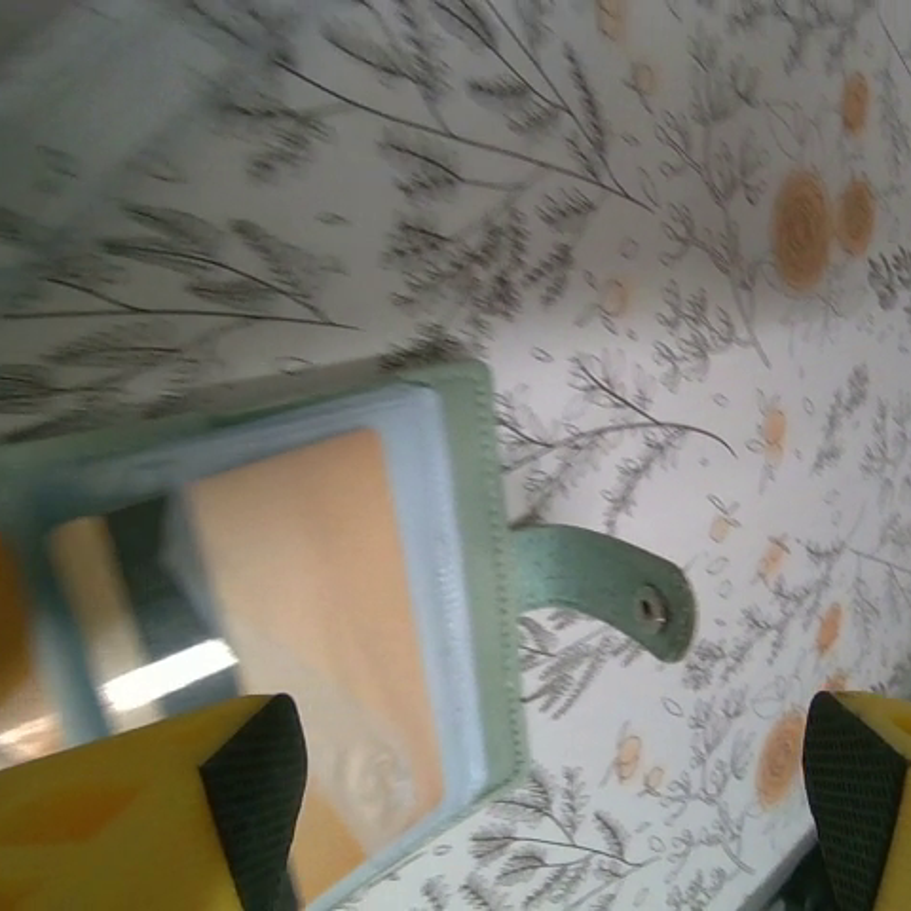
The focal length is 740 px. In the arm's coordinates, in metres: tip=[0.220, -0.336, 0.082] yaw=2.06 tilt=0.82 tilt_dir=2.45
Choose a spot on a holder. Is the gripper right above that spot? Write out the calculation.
Holder: pixel (464, 570)
Spot straight below the gripper: (331, 611)
Offset right in the picture ~ 0.033 m
Offset up in the picture ~ 0.000 m
Picture right, in the arm's axes = (cos(yaw), sin(yaw)) = (cos(2.06), sin(2.06)) = (-0.470, 0.883)
Picture up, in the arm's axes = (-sin(yaw), cos(yaw)) = (-0.883, -0.470)
Move = offset right * picture right + offset up * picture up = 0.033 * (-0.470, 0.883) + 0.000 * (-0.883, -0.470) = (-0.016, 0.029) m
Goal = tip + move = (0.220, -0.336) + (-0.016, 0.029) = (0.204, -0.307) m
Length of the move = sqrt((-0.016)**2 + 0.029**2) = 0.033 m
Lined up (within 0.02 m)? 0.033 >= 0.02, so no
